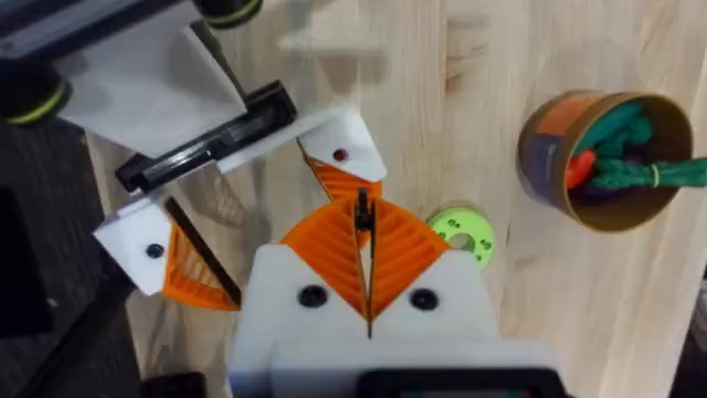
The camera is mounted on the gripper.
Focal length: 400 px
The point at x=189, y=50 or the point at x=29, y=169, farther from camera?
Answer: point at x=29, y=169
What depth would a depth sensor at the camera report for the point at x=346, y=380? (in cm)
Answer: 10.3
how far away is the point at x=471, y=250 from the camera in this shot
(in cm)
Answer: 48.1
Tell me the distance between the camera and the point at x=331, y=325. (in cm)
Answer: 12.9
What's the depth of the point at x=663, y=20 in this frame? (in cm)
Answer: 45.6
distance from camera to the point at x=409, y=313? (in cm)
Answer: 13.4
